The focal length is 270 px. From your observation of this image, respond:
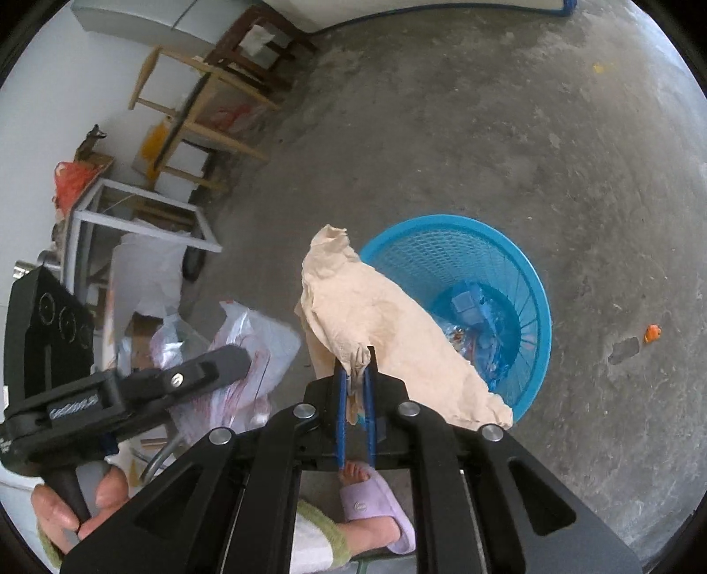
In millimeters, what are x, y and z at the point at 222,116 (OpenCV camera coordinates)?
(-663, -904, 1067)

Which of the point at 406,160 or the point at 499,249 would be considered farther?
the point at 406,160

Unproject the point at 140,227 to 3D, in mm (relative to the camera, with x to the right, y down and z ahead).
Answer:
(-821, -255, 803)

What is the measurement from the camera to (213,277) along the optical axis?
111.0 centimetres

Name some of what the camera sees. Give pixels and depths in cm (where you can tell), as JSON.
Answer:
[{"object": "crumpled beige paper", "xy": [380, 318]}, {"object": "orange scrap", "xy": [651, 332]}, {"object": "round blue basket", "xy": [455, 247], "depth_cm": 28.2}, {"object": "lilac slipper", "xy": [376, 504], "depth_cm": 42.1}]

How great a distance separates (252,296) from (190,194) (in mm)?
1174

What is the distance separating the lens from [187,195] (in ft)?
4.850

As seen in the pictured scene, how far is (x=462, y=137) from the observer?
467 millimetres

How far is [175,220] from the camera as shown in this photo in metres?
1.425

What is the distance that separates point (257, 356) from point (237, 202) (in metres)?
1.115

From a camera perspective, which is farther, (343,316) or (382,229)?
(382,229)

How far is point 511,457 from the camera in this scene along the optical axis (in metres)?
0.056

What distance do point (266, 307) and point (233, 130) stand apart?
1029mm

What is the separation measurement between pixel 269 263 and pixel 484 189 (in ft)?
2.118

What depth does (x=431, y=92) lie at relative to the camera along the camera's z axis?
20.63 inches

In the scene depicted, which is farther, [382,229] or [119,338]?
[119,338]

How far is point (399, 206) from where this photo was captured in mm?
550

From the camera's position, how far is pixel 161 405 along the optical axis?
99 mm
